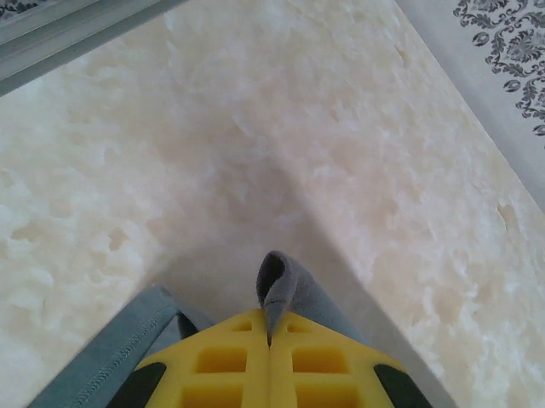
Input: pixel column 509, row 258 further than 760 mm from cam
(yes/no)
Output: No.
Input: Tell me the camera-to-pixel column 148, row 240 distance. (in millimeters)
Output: The depth is 218 mm.
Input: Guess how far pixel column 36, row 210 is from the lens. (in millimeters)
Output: I'd estimate 196 mm.
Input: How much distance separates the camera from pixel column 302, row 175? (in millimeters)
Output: Approximately 275 mm.
